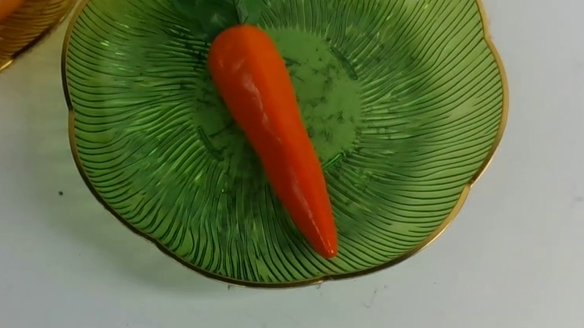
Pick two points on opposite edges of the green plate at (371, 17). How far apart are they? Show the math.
Physical span ≈ 24.0 cm
Opposite edges: (68, 103), (506, 103)
Span in pixels = 506 - 68 = 438 px
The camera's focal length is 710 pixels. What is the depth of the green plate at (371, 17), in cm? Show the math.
Distance from the camera = focal length * physical span / span in pixels = 710 * 24.0 / 438 = 38.9 cm
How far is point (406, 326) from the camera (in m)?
0.396
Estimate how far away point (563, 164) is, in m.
0.425
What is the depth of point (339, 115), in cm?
41.9
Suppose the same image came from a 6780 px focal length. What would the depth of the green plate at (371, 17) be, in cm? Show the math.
Distance from the camera = focal length * physical span / span in pixels = 6780 * 24.0 / 438 = 371.5 cm
